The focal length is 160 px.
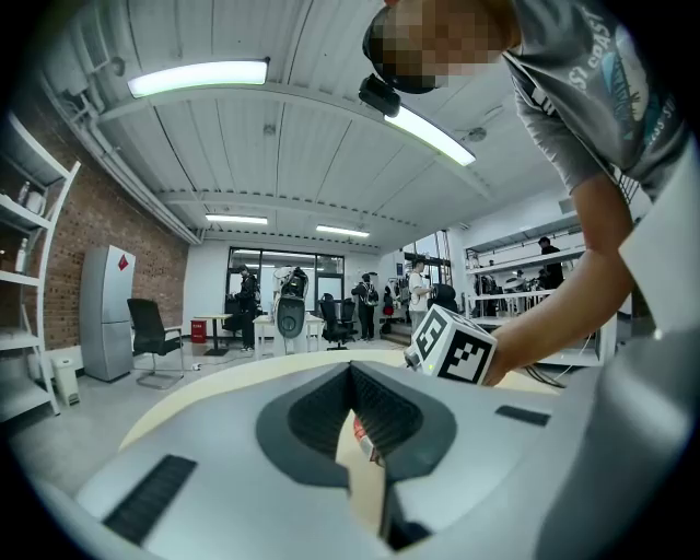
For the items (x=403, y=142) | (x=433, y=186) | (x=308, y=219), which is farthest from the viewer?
(x=308, y=219)

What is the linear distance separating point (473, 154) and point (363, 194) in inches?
76.29

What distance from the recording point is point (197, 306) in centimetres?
351.8

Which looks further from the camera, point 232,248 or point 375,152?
point 232,248

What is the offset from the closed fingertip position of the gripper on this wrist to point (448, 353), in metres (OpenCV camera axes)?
(0.110, 0.034, 0.060)

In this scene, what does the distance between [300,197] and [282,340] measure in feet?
8.52

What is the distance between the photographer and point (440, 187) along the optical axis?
255.0cm

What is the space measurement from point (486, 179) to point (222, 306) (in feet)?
21.67

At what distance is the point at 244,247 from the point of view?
4.37m

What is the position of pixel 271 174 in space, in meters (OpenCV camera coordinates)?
(-1.249, -1.704, 2.233)

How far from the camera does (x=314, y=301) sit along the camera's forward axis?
5144 millimetres

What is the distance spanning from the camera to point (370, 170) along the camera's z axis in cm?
228.0

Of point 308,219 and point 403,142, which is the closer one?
point 403,142

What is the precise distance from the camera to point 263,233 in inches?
176.33

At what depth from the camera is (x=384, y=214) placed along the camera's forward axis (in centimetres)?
368.1

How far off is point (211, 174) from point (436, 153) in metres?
3.42

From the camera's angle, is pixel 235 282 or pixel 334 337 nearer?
pixel 334 337

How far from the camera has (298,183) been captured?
2.53m

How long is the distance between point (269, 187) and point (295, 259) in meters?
2.72

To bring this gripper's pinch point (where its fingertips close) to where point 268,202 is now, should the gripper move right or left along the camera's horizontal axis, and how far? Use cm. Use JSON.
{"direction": "left", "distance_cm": 155.7}

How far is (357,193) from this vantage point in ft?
9.43

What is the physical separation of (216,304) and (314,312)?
9.504ft

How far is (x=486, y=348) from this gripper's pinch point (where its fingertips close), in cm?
17.2

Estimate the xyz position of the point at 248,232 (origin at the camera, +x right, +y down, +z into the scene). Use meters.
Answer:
(-2.951, -1.408, 4.288)

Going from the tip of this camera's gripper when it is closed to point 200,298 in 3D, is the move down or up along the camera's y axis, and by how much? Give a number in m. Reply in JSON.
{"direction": "down", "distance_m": 0.430}

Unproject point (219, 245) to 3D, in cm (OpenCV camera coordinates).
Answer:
(-371.7, -99.7, 393.3)

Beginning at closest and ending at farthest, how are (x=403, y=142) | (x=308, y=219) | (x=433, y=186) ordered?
(x=403, y=142) < (x=433, y=186) < (x=308, y=219)
